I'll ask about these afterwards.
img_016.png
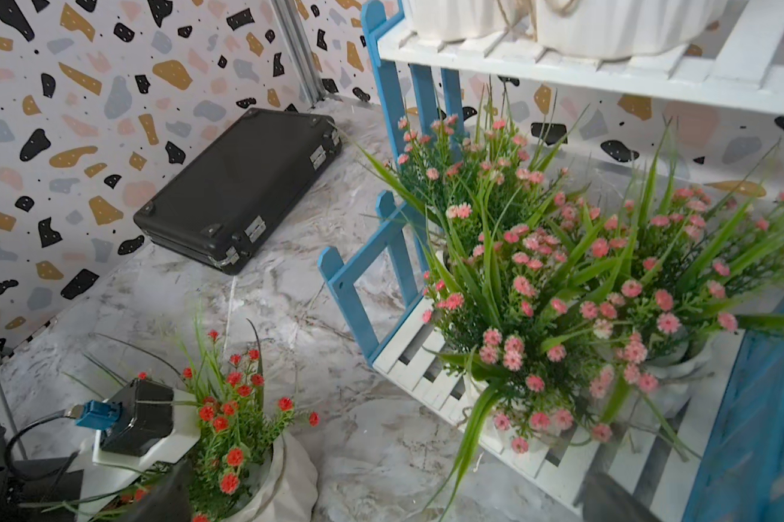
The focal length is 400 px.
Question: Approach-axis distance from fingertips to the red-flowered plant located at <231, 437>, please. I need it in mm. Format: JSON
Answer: {"estimate_mm": 130}

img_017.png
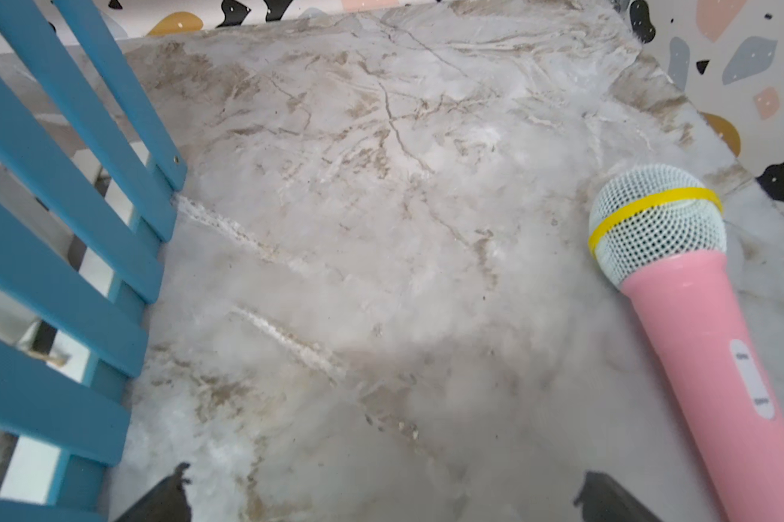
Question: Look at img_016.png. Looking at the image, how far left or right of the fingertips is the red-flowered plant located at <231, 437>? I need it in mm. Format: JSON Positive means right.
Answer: {"right_mm": -106}

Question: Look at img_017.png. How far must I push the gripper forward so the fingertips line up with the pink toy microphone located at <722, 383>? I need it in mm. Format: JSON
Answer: {"estimate_mm": 48}

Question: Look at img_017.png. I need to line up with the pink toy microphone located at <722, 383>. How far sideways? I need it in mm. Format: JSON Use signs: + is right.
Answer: {"right_mm": 118}

